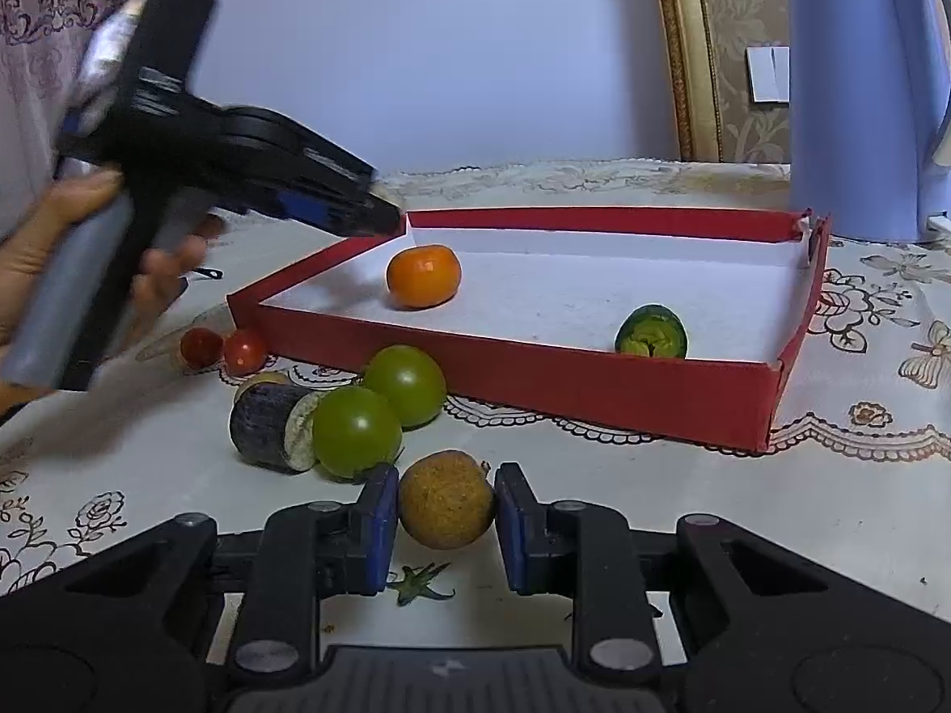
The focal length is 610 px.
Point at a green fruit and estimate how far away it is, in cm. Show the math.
Position in the image: (404, 376)
Edge pixels: (379, 352), (437, 413)
Apparent size = √((437 − 379)² + (413 − 352)²) = 84 px
Real size ≈ 3.5 cm
Depth = focal length × real size ÷ apparent size = 610 × 3.5 ÷ 84 = 25.4 cm
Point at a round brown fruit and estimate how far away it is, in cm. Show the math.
Position in the image: (445, 493)
Edge pixels: (434, 454), (456, 548)
Apparent size = √((456 − 434)² + (548 − 454)²) = 97 px
Real size ≈ 2.2 cm
Depth = focal length × real size ÷ apparent size = 610 × 2.2 ÷ 97 = 13.8 cm
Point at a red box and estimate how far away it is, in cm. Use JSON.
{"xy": [553, 281], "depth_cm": 37.1}
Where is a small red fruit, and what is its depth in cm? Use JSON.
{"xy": [198, 347], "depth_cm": 35.2}
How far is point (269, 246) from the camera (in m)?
0.64
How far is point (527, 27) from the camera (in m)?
0.98
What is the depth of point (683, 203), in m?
0.50
